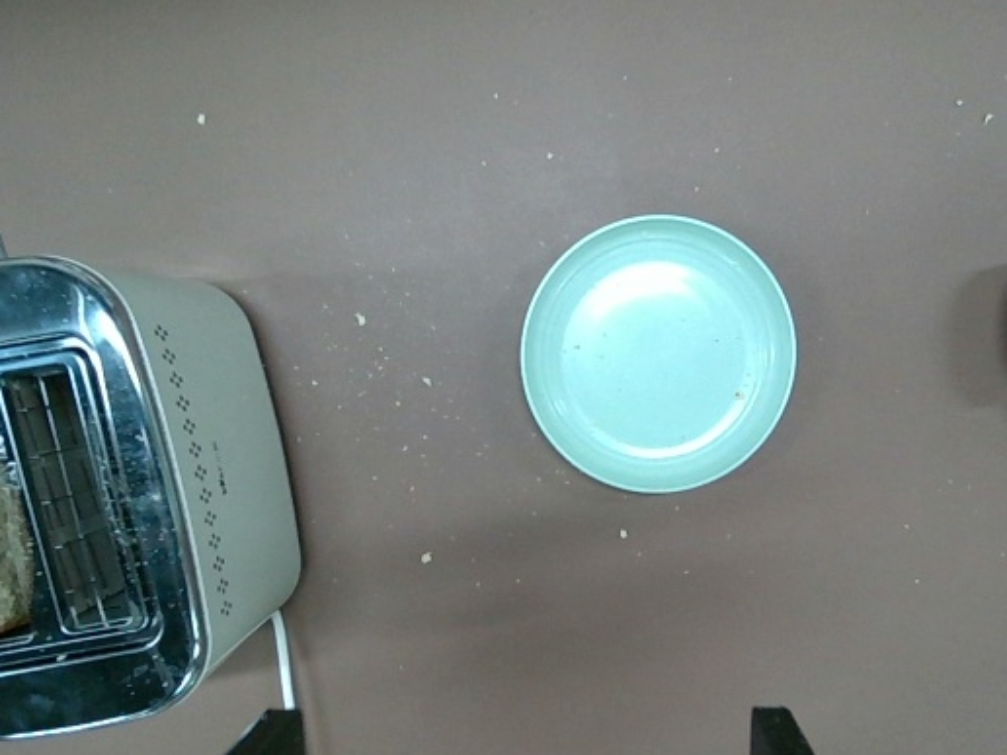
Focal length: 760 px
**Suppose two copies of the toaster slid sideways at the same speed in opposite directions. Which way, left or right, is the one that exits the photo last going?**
right

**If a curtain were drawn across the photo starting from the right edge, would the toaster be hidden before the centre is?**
no

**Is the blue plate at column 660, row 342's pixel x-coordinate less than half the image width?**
no

